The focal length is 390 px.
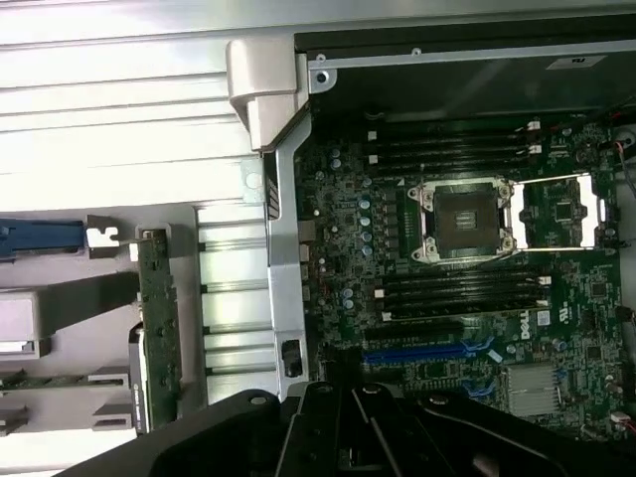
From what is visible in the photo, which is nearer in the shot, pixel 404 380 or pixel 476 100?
pixel 476 100

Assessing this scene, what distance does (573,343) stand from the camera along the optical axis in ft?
1.178

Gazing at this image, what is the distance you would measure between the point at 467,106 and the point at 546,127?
0.079 m

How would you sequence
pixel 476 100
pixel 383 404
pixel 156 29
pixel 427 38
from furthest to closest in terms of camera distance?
pixel 156 29 > pixel 476 100 > pixel 427 38 > pixel 383 404

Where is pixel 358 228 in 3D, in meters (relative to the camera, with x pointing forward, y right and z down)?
(0.353, 0.037, -0.014)

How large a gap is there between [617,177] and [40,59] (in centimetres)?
55.1

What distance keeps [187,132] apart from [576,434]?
463 millimetres

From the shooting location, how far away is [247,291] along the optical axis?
371 millimetres

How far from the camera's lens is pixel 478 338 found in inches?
14.04

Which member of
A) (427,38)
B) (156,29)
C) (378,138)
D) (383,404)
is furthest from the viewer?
(156,29)

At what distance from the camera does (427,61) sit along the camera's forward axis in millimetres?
204

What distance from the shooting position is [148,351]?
291mm

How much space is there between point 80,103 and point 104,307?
0.198 metres

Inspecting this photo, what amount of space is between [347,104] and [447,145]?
0.371ft

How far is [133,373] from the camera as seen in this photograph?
29.2cm

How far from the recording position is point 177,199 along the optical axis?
369 millimetres

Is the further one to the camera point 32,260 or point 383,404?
point 32,260

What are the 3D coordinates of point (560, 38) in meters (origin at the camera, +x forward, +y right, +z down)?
(0.205, 0.130, -0.109)

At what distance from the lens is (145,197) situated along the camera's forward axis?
36.8 cm

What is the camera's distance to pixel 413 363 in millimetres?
358

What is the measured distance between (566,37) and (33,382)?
0.477 metres

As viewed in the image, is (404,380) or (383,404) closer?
(383,404)

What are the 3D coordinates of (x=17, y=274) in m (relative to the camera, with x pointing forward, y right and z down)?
(0.362, -0.280, 0.029)
